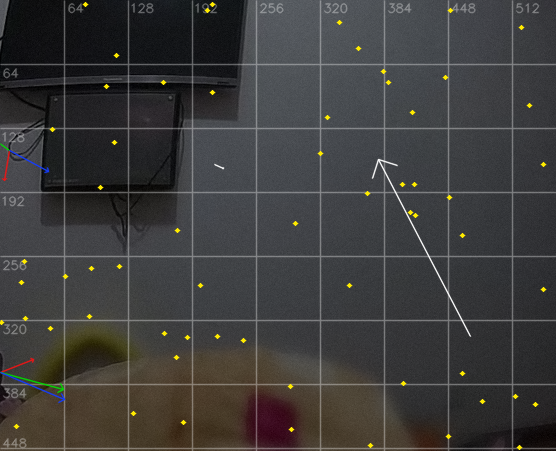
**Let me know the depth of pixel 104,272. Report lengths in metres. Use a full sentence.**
Relative to the camera, pixel 104,272 sits at a depth of 1.51 meters.

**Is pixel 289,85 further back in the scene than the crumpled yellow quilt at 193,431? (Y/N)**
Y

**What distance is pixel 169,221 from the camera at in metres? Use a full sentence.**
Relative to the camera, pixel 169,221 sits at a depth of 1.55 meters.

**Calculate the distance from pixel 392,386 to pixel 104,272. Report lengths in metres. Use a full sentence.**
The distance of pixel 392,386 from pixel 104,272 is about 1.06 meters.

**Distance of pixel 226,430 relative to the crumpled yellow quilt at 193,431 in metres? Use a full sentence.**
The direct distance between the crumpled yellow quilt at 193,431 and pixel 226,430 works out to 0.05 meters.

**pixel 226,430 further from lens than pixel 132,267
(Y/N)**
N

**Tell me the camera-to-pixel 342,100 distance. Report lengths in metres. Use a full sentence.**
The distance between the lens and pixel 342,100 is 1.67 meters.

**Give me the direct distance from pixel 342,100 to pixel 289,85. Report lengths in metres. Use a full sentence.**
The distance separating pixel 342,100 and pixel 289,85 is roughly 0.18 meters.

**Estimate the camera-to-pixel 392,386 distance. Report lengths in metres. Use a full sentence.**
Pixel 392,386 sits 1.75 meters from the camera.

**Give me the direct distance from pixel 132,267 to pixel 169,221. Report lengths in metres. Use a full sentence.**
Going straight from pixel 132,267 to pixel 169,221 covers 0.18 meters.

